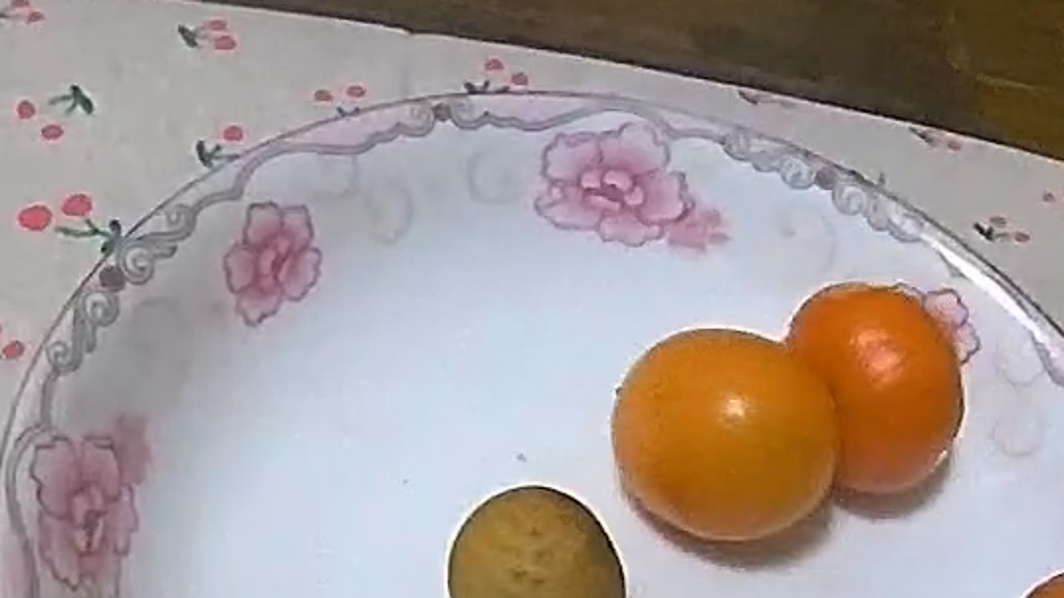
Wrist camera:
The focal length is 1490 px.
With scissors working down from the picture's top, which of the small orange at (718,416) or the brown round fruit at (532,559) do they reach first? the small orange
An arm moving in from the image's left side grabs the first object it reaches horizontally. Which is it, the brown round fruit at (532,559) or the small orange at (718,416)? the brown round fruit
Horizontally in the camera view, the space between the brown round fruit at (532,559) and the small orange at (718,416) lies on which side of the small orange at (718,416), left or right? left
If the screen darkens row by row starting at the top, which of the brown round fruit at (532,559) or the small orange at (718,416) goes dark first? the small orange
